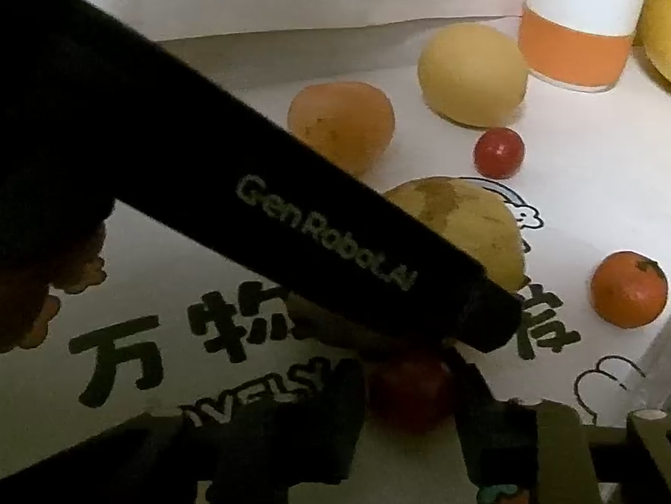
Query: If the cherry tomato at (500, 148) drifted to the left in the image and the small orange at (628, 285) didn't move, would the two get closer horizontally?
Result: No.
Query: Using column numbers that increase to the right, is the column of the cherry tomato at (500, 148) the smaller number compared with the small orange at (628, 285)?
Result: Yes.
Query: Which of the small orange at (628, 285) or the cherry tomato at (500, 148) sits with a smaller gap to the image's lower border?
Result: The small orange.
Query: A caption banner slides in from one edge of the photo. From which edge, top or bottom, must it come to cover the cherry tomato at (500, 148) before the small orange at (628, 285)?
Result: Top.
